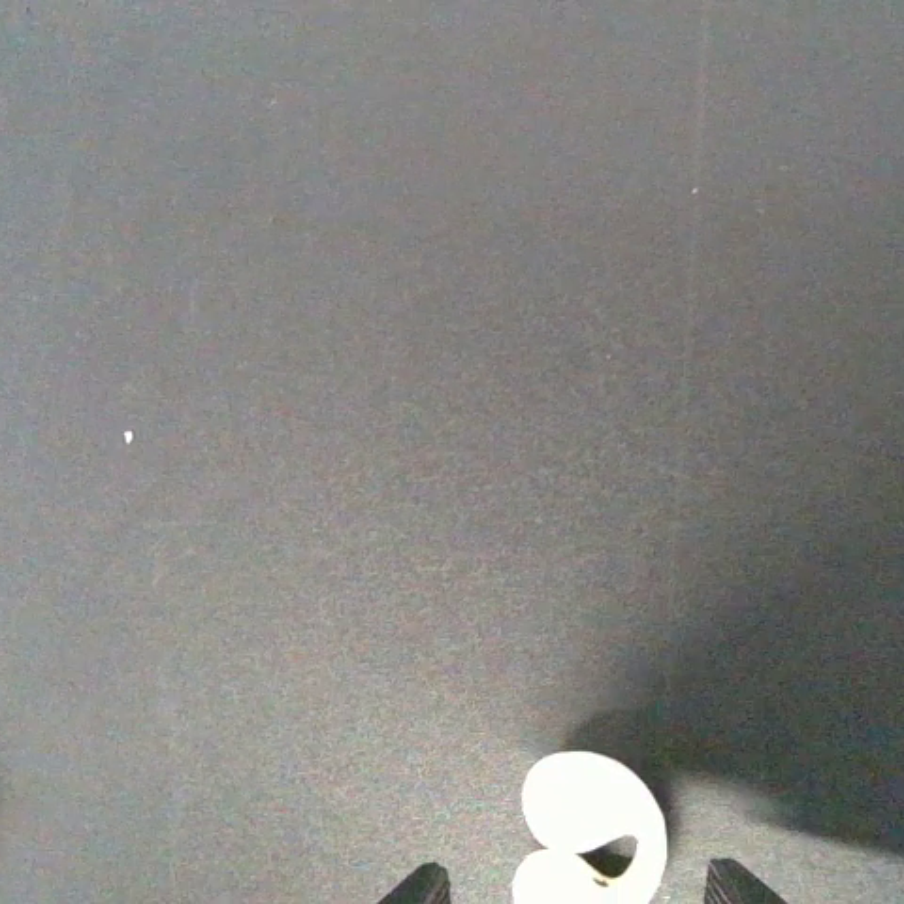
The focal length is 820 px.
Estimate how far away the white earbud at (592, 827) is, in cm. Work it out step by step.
Real size ≈ 2.1 cm
Edges: (530, 827), (665, 827)
Size in the image = 665 - 530 = 135 px
Distance = focal length * real size / size in the image = 820 * 2.1 / 135 = 12.8 cm
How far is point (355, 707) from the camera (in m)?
0.149
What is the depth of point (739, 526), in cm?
13.0
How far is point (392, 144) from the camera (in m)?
0.163
